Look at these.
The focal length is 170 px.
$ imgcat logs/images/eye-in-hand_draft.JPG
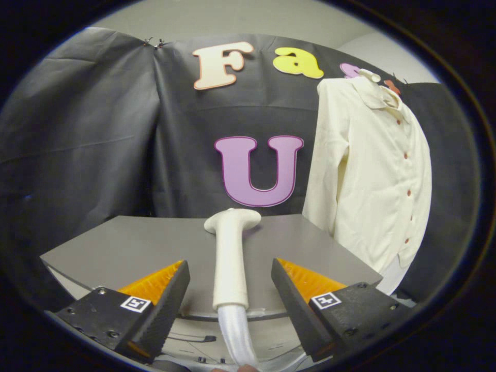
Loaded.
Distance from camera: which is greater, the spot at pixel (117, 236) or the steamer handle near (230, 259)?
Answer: Of the two, the spot at pixel (117, 236) and the steamer handle near (230, 259), the farther is the spot at pixel (117, 236).
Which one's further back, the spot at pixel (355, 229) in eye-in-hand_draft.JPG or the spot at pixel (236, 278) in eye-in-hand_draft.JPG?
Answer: Measured from the camera, the farther of the spot at pixel (355, 229) in eye-in-hand_draft.JPG and the spot at pixel (236, 278) in eye-in-hand_draft.JPG is the spot at pixel (355, 229) in eye-in-hand_draft.JPG.
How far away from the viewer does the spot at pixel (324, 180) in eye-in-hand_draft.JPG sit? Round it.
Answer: The range from the camera to the spot at pixel (324, 180) in eye-in-hand_draft.JPG is 31cm.
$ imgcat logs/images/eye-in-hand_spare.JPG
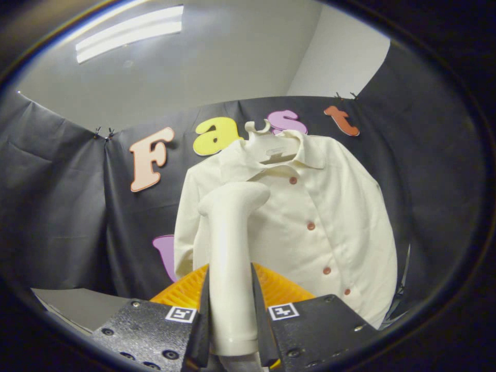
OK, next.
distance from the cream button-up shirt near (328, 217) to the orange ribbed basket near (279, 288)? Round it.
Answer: From the cream button-up shirt near (328, 217) to the orange ribbed basket near (279, 288) it is 23cm.
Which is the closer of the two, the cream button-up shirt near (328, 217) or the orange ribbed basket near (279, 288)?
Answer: Measured from the camera, the closer of the cream button-up shirt near (328, 217) and the orange ribbed basket near (279, 288) is the orange ribbed basket.
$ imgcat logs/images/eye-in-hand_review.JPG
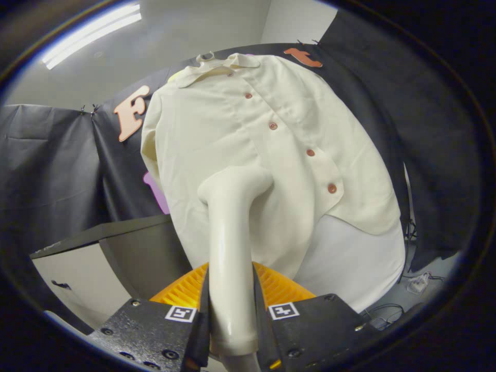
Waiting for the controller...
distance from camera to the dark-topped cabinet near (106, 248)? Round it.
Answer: The image puts the dark-topped cabinet near (106, 248) at a depth of 11cm.
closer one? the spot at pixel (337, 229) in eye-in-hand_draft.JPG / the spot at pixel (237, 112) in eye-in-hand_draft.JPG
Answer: Weighing the spot at pixel (337, 229) in eye-in-hand_draft.JPG against the spot at pixel (237, 112) in eye-in-hand_draft.JPG for camera distance, the nearer is the spot at pixel (337, 229) in eye-in-hand_draft.JPG.
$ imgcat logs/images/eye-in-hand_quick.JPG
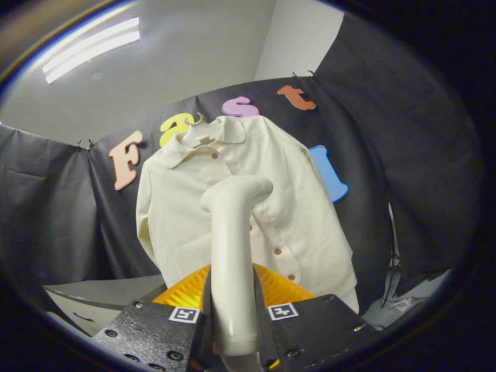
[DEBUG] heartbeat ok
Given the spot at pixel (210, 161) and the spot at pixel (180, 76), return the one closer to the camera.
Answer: Between the spot at pixel (210, 161) and the spot at pixel (180, 76), the lens is nearest to the spot at pixel (210, 161).
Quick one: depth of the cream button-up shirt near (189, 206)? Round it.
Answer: From where the picture was taken, the cream button-up shirt near (189, 206) is about 35cm away.
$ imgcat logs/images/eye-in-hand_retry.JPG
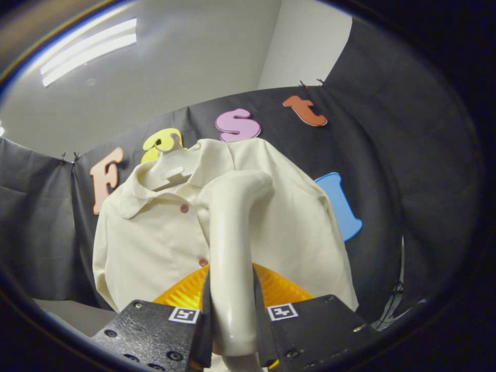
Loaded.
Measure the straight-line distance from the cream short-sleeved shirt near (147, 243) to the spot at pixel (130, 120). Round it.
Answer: The distance separating the cream short-sleeved shirt near (147, 243) and the spot at pixel (130, 120) is roughly 229cm.
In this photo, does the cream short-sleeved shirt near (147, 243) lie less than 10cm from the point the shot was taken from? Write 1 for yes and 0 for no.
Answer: 0
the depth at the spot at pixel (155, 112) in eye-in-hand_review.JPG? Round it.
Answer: The distance between the camera and the spot at pixel (155, 112) in eye-in-hand_review.JPG comes out to 31cm.
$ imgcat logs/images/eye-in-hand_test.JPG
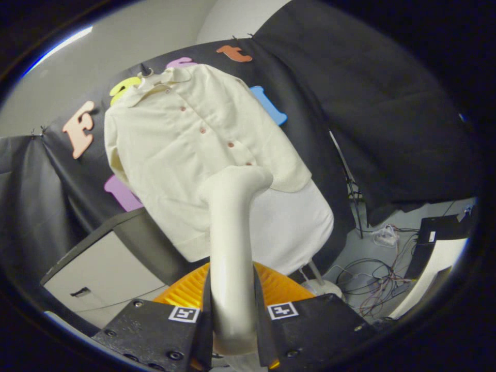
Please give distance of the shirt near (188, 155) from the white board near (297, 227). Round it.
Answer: The shirt near (188, 155) and the white board near (297, 227) are 33cm apart.
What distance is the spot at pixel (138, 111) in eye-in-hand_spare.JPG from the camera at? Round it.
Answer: The depth at the spot at pixel (138, 111) in eye-in-hand_spare.JPG is 170cm.
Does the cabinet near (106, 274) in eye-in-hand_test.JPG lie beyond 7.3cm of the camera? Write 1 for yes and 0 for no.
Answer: 1
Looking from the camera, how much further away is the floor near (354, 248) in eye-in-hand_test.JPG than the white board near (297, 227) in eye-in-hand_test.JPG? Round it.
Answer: Taking the white board near (297, 227) in eye-in-hand_test.JPG as the reference, the floor near (354, 248) in eye-in-hand_test.JPG is farther away by 65cm.
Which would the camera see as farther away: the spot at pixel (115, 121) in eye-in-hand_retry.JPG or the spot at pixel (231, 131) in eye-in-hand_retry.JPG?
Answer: Between the spot at pixel (115, 121) in eye-in-hand_retry.JPG and the spot at pixel (231, 131) in eye-in-hand_retry.JPG, the greater distance from the camera belongs to the spot at pixel (115, 121) in eye-in-hand_retry.JPG.
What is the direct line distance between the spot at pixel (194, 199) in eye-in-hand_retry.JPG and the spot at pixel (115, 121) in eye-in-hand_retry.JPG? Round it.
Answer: Measured point to point, the spot at pixel (194, 199) in eye-in-hand_retry.JPG and the spot at pixel (115, 121) in eye-in-hand_retry.JPG are 228cm apart.
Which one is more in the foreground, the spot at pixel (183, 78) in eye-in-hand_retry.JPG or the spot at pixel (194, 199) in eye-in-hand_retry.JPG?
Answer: Of the spot at pixel (183, 78) in eye-in-hand_retry.JPG and the spot at pixel (194, 199) in eye-in-hand_retry.JPG, the lower depth value goes to the spot at pixel (194, 199) in eye-in-hand_retry.JPG.
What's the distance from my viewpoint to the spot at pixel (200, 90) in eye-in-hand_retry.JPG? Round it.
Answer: The depth at the spot at pixel (200, 90) in eye-in-hand_retry.JPG is 181cm.
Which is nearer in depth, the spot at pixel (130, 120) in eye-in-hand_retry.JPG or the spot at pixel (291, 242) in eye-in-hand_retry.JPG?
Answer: The spot at pixel (130, 120) in eye-in-hand_retry.JPG and the spot at pixel (291, 242) in eye-in-hand_retry.JPG differ in depth, and the closer of them is the spot at pixel (291, 242) in eye-in-hand_retry.JPG.
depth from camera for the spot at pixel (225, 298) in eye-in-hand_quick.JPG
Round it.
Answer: The depth at the spot at pixel (225, 298) in eye-in-hand_quick.JPG is 9cm.
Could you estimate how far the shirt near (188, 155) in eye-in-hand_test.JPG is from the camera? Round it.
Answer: The estimated depth of the shirt near (188, 155) in eye-in-hand_test.JPG from the camera is 38cm.
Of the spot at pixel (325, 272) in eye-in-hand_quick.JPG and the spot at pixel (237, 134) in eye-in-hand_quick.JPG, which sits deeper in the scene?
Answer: Out of the spot at pixel (325, 272) in eye-in-hand_quick.JPG and the spot at pixel (237, 134) in eye-in-hand_quick.JPG, the one further from the camera is the spot at pixel (237, 134) in eye-in-hand_quick.JPG.
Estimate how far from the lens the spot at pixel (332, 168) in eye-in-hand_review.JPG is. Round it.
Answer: From where the picture was taken, the spot at pixel (332, 168) in eye-in-hand_review.JPG is about 25cm away.
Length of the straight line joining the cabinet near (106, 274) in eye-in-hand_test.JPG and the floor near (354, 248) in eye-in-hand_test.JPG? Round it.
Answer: The actual distance between the cabinet near (106, 274) in eye-in-hand_test.JPG and the floor near (354, 248) in eye-in-hand_test.JPG is close to 145cm.
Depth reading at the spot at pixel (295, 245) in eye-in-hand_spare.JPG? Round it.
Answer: The distance from the camera to the spot at pixel (295, 245) in eye-in-hand_spare.JPG is 26cm.
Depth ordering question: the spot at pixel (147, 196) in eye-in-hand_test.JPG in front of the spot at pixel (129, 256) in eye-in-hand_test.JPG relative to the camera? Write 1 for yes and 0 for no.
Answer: 0
